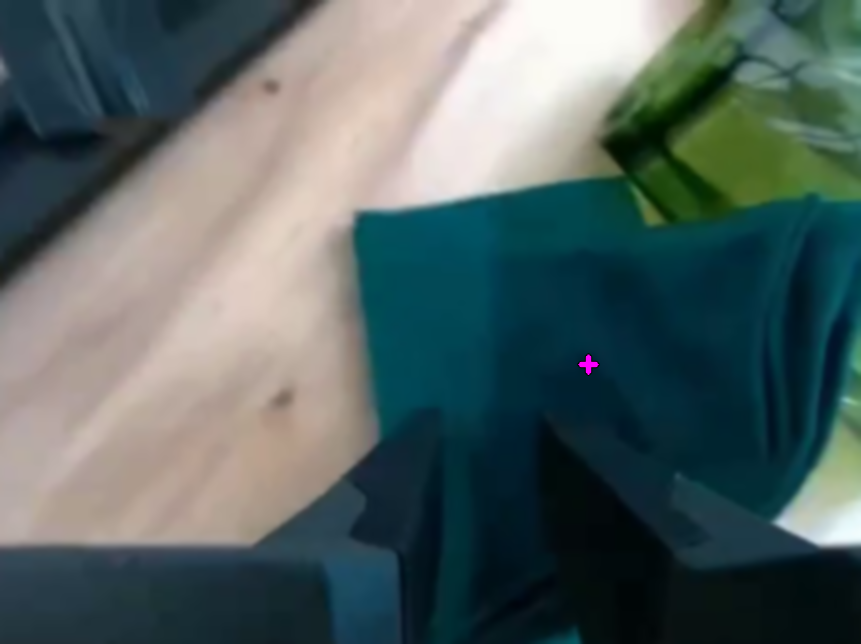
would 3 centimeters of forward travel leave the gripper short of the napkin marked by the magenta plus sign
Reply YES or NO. NO
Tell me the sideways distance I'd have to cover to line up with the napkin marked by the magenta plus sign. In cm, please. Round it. 2 centimeters right
